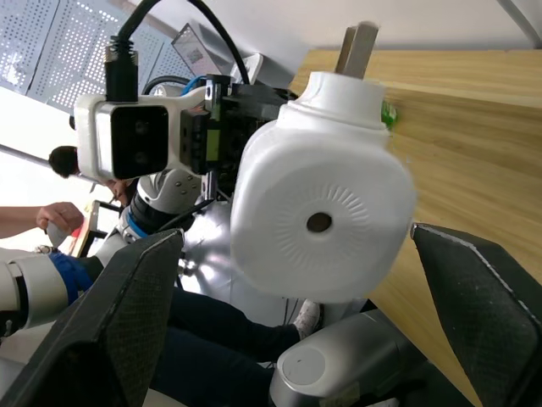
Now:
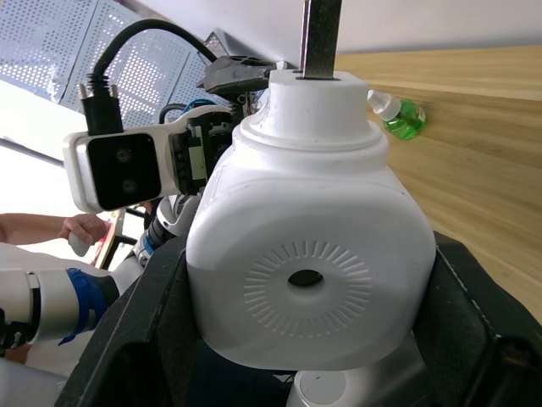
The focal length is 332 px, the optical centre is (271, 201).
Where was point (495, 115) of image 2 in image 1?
[457, 114]
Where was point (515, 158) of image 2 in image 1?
[474, 154]
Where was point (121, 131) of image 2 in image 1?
moved
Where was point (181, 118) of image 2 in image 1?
moved
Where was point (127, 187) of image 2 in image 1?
moved
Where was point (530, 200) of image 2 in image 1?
[486, 192]
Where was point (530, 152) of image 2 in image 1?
[487, 148]
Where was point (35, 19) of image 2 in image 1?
out of view
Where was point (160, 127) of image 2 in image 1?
moved
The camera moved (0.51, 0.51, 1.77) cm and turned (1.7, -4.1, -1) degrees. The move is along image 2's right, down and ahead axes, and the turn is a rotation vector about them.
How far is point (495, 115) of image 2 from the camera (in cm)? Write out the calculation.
In image 1: (457, 114)
Lens distortion: small
With the camera's turn undone = (457, 114) rotated by (-1.7, 4.1, 1) degrees = (490, 124)
Shift in y = 124 − 115 = 9 px, too small to triangulate
Depth by eye ≈ 32.9 cm
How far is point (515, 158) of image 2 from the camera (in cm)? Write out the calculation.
In image 1: (474, 154)
Lens distortion: small
With the camera's turn undone = (474, 154) rotated by (-1.7, 4.1, 1) degrees = (508, 166)
Shift in y = 166 − 158 = 8 px, too small to triangulate
Depth by eye ≈ 29.9 cm
